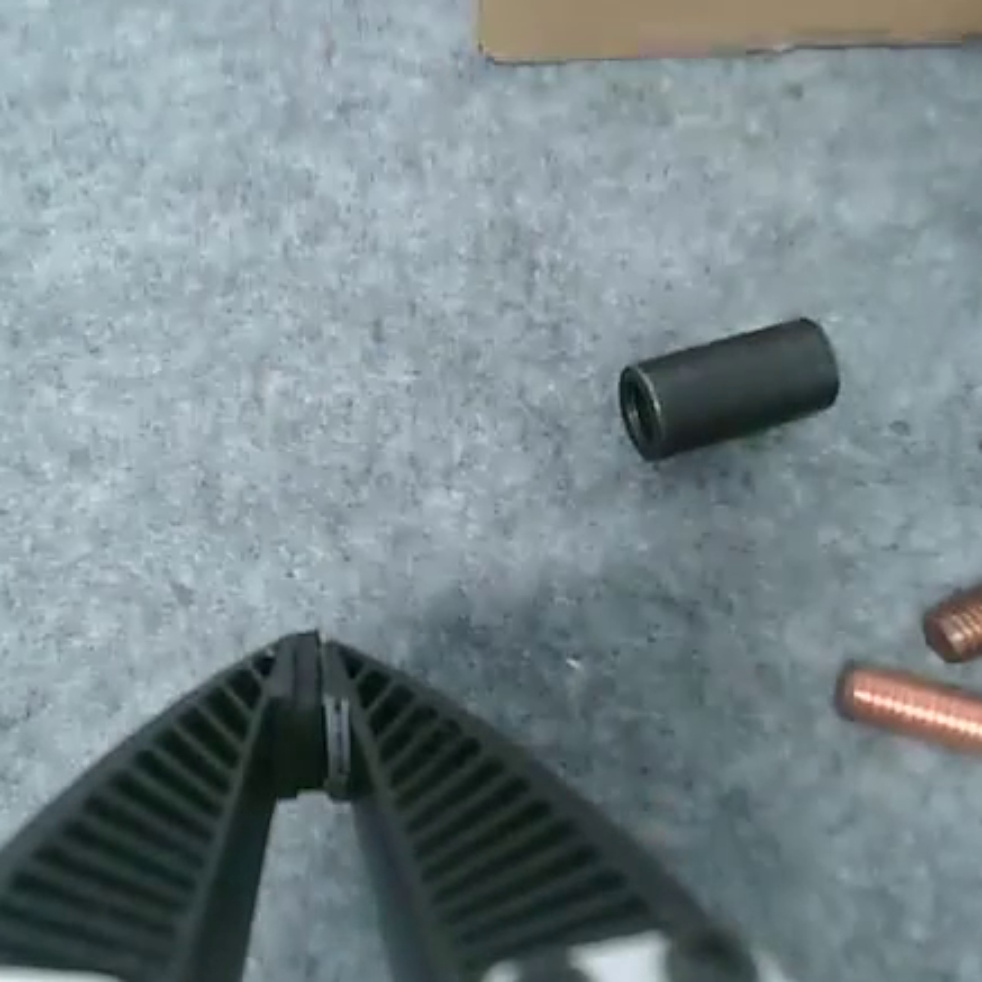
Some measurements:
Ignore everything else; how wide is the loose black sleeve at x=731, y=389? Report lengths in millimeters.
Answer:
18 millimeters
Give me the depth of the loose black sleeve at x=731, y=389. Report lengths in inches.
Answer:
6.9 inches
